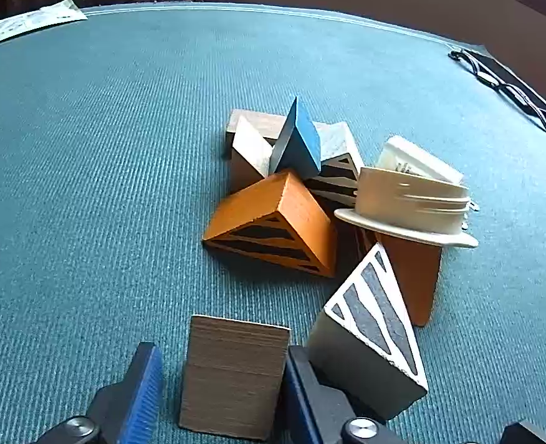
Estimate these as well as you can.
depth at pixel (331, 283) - 156 mm
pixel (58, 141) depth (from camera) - 202 mm
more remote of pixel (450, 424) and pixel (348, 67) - pixel (348, 67)
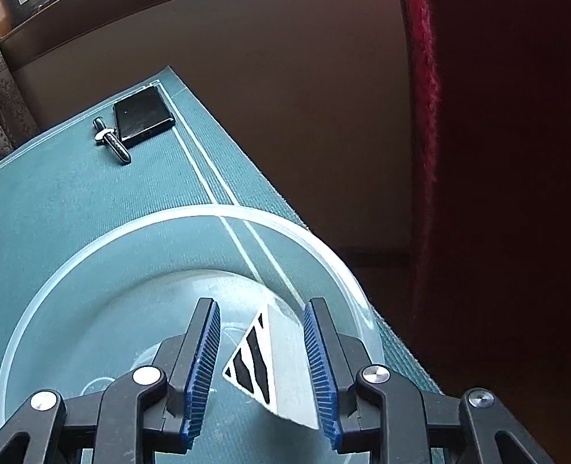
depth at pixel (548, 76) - 292 mm
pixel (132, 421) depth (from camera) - 62 mm
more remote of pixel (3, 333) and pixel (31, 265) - pixel (31, 265)
